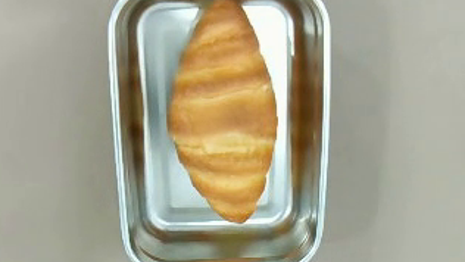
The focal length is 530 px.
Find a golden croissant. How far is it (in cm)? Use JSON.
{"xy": [222, 112], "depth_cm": 31.1}
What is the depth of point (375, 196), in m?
0.38
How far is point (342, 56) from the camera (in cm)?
34.2
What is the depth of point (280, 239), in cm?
36.9
